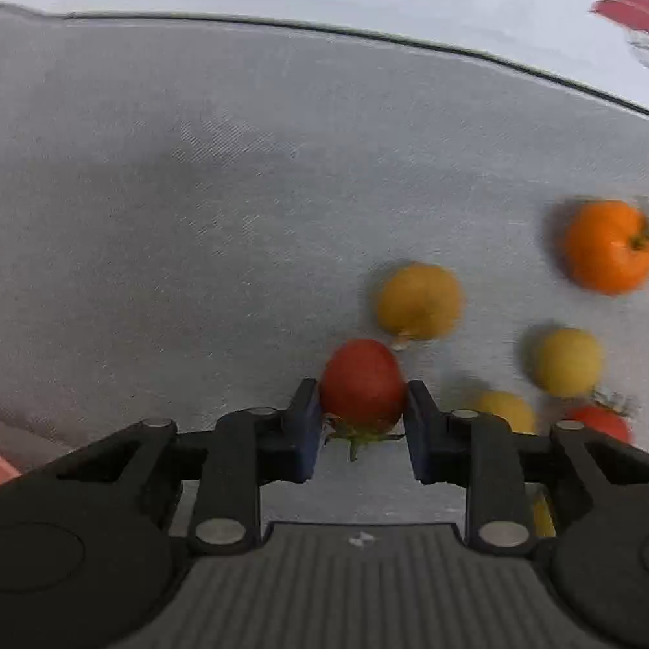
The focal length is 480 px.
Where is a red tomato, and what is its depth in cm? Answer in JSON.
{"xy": [362, 384], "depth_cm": 13.6}
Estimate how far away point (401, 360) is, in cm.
17.4
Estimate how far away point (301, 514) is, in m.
0.156
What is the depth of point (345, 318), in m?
0.175
